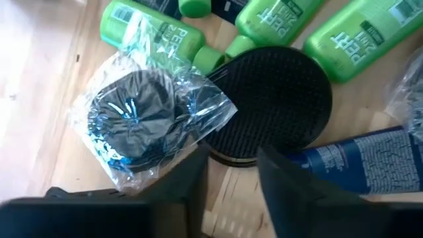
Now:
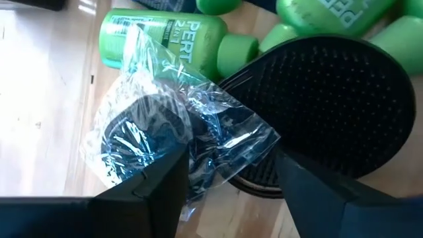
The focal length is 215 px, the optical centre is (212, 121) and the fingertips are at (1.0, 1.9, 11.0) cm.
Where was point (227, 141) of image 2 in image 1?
[199, 111]
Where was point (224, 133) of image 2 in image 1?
[197, 104]
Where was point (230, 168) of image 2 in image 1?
[199, 132]
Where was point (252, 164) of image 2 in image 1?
[215, 130]
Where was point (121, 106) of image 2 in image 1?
[115, 76]
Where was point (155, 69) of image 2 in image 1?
[151, 49]
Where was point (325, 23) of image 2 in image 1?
[270, 36]
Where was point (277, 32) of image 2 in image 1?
[239, 41]
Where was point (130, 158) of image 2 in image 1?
[116, 120]
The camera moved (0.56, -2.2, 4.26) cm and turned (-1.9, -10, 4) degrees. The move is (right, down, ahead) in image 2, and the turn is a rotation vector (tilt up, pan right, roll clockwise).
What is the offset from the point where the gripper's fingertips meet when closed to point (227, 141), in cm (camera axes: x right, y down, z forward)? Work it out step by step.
Match in image 1: (199, 111)
Lens distortion: small
Corrected for the turn = (199, 111) rotated by (1.9, 10, -4) degrees = (236, 103)
Disparity in y = 103 - 141 = -38 px
Pixels from centre = 103 - 121 = -18 px
Depth = (focal length * move down - pixels from centre * move ahead) / disparity = (215 * (-2.2) - (-18) * 4.26) / (-38) = (-473 - (-76.68)) / (-38) = -396.32 / (-38) = 10.4 cm
Right of the camera = (x - centre x) * depth / focal length = (227 - 212) * 10.4 / 215 = 0.7 cm
Down from the camera = (y - centre y) * depth / focal length = (141 - 121) * 10.4 / 215 = 1.0 cm
Offset = (right, down, depth) - fingertips = (0.7, 1.0, 10.4) - (1.0, 1.9, 11.0) = (-0.3, -0.9, -0.6) cm
Between the fingers? maybe
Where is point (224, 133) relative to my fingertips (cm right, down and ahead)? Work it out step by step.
Match in image 1: (197, 104)
Lens distortion: small
Corrected for the turn = (197, 104) rotated by (1.9, 10, -4) degrees = (233, 97)
Disparity in y = 97 - 133 = -36 px
Pixels from centre = 97 - 121 = -24 px
Depth = (focal length * move down - pixels from centre * move ahead) / disparity = (215 * (-2.2) - (-24) * 4.26) / (-36) = (-473 - (-102.24)) / (-36) = -370.76 / (-36) = 10.3 cm
Right of the camera = (x - centre x) * depth / focal length = (224 - 212) * 10.3 / 215 = 0.6 cm
Down from the camera = (y - centre y) * depth / focal length = (133 - 121) * 10.3 / 215 = 0.6 cm
Offset = (right, down, depth) - fingertips = (0.6, 0.6, 10.3) - (1.0, 1.9, 11.0) = (-0.4, -1.3, -0.7) cm
Between the fingers? maybe
